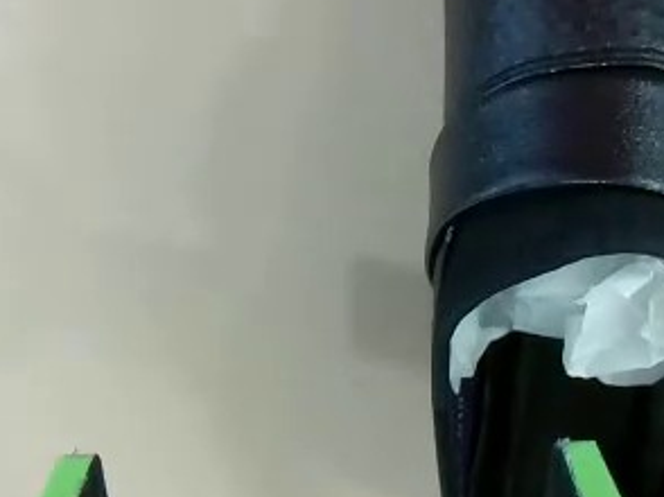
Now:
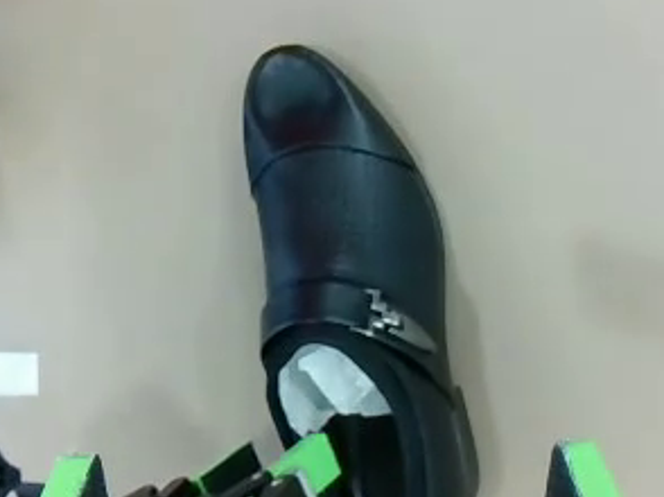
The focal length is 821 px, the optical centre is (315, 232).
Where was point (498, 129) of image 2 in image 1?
out of view
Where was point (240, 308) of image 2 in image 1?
[310, 56]
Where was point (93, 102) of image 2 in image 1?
out of view
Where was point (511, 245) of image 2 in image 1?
out of view
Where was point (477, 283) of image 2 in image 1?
out of view
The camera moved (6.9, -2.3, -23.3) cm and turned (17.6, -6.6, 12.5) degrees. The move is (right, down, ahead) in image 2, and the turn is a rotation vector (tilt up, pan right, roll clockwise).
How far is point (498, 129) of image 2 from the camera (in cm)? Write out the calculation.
In image 1: out of view, so can't triangulate
Depth by eye ≈ 41.4 cm
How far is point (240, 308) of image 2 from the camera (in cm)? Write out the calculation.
In image 1: (310, 56)
Lens distortion: small
Corrected for the turn = (310, 56) rotated by (-17.6, 6.6, -12.5) degrees = (394, 304)
Shift in x = 394 - 240 = 154 px
Pixels from centre = 394 - 315 = 79 px
Depth = (focal length × move right - pixels from centre × move ahead) / shift = (821 × 6.9 - 79 × (-23.3)) / 154 = (5664.9 - (-1840.7)) / 154 = 7505.6 / 154 = 48.7 cm
